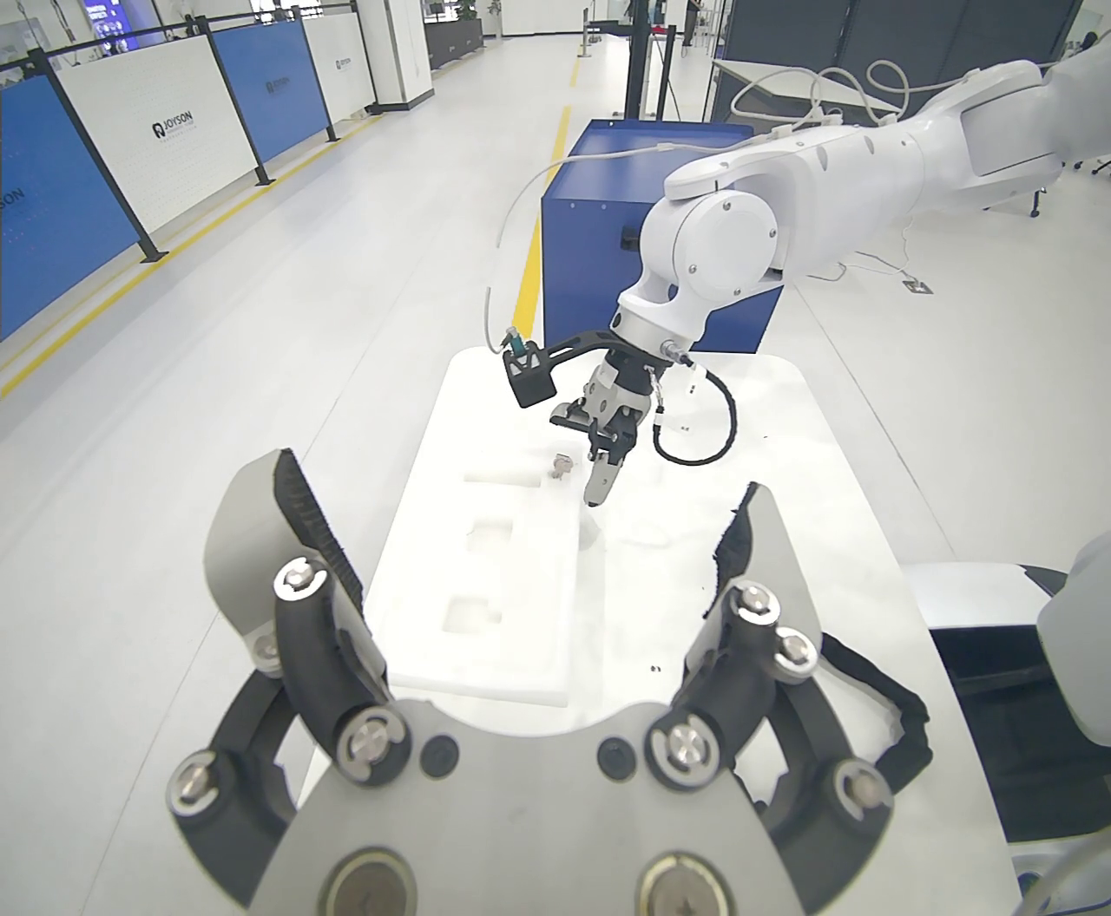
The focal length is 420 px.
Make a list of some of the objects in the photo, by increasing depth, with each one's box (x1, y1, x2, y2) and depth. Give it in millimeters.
1. white barrier panel: [59, 37, 256, 232]; 2461 mm
2. blue barrier panel: [214, 22, 329, 162]; 3308 mm
3. white barrier panel: [303, 13, 377, 123]; 4128 mm

